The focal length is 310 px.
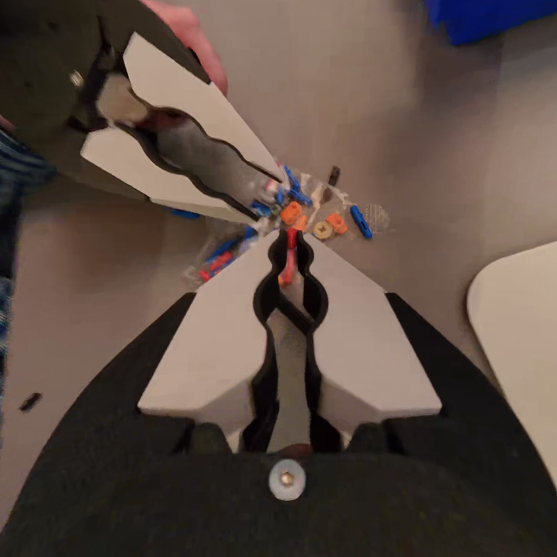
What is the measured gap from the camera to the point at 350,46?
9.43 inches

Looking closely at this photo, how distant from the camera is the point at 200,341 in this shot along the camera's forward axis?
80 millimetres

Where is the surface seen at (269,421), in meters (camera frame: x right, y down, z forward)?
(-0.004, 0.084, 0.193)

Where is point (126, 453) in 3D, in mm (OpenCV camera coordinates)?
(-27, 31, 59)

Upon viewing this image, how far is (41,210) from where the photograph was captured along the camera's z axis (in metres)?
0.311

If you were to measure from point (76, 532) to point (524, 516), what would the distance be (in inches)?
2.62

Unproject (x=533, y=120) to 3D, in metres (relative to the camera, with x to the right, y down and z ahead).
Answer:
(0.159, -0.099, 0.182)

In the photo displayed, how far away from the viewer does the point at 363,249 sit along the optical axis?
19.9cm

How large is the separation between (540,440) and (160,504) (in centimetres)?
17.6

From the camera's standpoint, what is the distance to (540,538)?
47mm

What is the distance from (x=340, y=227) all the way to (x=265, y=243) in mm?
95

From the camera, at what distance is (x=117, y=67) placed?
6.37 inches

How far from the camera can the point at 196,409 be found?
65 mm

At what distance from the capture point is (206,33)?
0.299 meters

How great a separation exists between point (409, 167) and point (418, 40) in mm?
108

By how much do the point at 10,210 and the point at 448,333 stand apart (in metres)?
0.418

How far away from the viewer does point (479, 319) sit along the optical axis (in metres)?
0.166

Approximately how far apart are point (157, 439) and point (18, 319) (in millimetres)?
299
